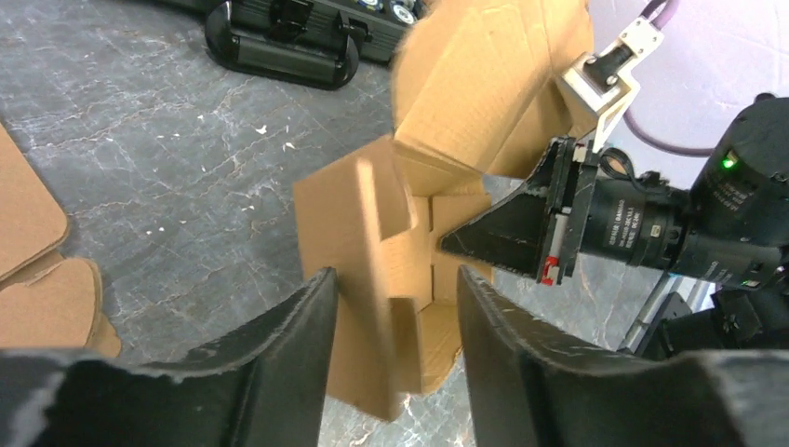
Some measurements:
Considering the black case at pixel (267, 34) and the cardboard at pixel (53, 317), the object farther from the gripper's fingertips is the black case.
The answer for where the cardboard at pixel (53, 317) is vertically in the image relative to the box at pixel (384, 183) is down.
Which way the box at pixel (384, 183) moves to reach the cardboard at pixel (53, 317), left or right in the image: left.
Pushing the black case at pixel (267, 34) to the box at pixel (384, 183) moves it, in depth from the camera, closer
